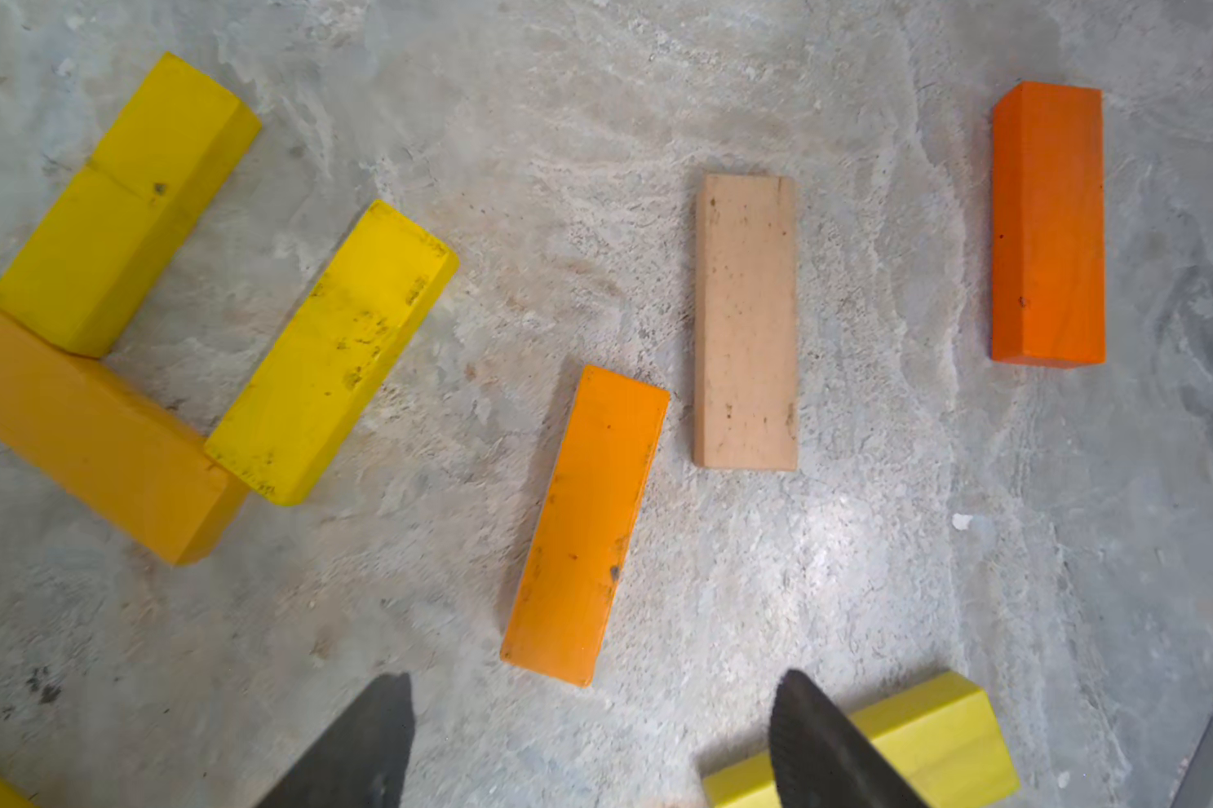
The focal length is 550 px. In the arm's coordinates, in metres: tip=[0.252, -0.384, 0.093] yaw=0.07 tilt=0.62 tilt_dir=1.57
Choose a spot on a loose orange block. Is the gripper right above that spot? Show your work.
Loose orange block: at (586, 528)
Where the gripper would land: (581, 597)
Error right in the image ≈ 0.001 m
Error up in the image ≈ 0.018 m
Image right, in the arm's axes = (cos(yaw), sin(yaw)) = (cos(0.07), sin(0.07)) = (0.998, 0.070)
Image up, in the arm's axes = (-sin(yaw), cos(yaw)) = (-0.070, 0.998)
Move = error right * image right + error up * image up = 0.001 * (0.998, 0.070) + 0.018 * (-0.070, 0.998) = (0.000, 0.018) m
Target = tip + move = (0.252, -0.384) + (0.000, 0.018) = (0.252, -0.366) m
Distance to move = sqrt(0.000^2 + 0.018^2) = 0.018 m
Lined up (within 0.02 m)? 0.018 < 0.02, so yes
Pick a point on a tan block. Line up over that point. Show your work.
Tan block: at (747, 324)
Where the gripper would land: (581, 597)
Error right in the image ≈ 0.052 m
Error up in the image ≈ 0.076 m
Image right, in the arm's axes = (cos(yaw), sin(yaw)) = (cos(0.07), sin(0.07)) = (0.998, 0.070)
Image up, in the arm's axes = (-sin(yaw), cos(yaw)) = (-0.070, 0.998)
Move = error right * image right + error up * image up = 0.052 * (0.998, 0.070) + 0.076 * (-0.070, 0.998) = (0.047, 0.079) m
Target = tip + move = (0.252, -0.384) + (0.047, 0.079) = (0.299, -0.305) m
Distance to move = sqrt(0.047^2 + 0.079^2) = 0.092 m
Lined up to begin with (within 0.02 m)? 0.092 >= 0.02, so no
